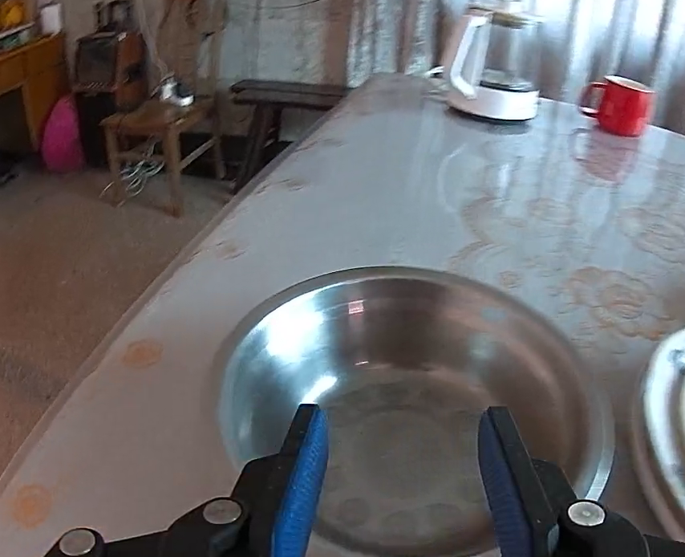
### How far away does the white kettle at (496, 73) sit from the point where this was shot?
61.8 centimetres.

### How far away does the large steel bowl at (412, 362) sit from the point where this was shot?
26.1 centimetres.

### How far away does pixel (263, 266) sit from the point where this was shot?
34.9 centimetres.

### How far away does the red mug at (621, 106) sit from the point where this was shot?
63.7 centimetres.

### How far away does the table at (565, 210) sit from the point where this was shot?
44.0 centimetres.

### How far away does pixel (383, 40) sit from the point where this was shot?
174.4 centimetres.

